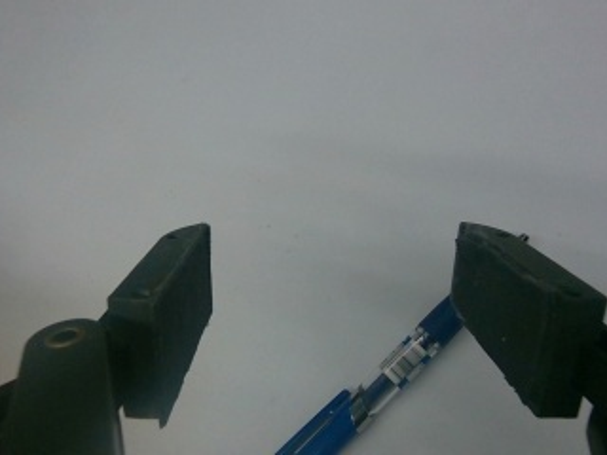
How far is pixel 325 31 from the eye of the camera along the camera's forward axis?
0.776 feet

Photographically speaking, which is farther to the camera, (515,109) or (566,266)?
(515,109)

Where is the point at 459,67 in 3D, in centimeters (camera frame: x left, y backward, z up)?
(-7.6, -20.1, 7.8)

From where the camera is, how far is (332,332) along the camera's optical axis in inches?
6.69

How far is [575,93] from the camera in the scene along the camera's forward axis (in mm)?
179

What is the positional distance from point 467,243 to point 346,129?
12.4 cm

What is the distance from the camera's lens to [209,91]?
9.67 inches

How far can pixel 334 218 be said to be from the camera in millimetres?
190

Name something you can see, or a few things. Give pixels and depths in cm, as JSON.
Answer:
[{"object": "pen", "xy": [378, 378], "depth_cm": 15.2}]

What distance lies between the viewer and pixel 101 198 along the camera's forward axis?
0.237 meters

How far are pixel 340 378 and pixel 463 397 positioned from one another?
0.045 metres

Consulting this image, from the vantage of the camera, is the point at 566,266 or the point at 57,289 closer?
the point at 566,266

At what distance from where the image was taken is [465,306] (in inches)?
3.84

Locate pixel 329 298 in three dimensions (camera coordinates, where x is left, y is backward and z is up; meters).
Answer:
(-0.011, -0.176, -0.030)

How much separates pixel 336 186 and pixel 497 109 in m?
0.080

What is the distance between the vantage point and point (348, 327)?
0.169 m

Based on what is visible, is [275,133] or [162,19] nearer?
[275,133]

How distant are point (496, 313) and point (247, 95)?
19.0cm
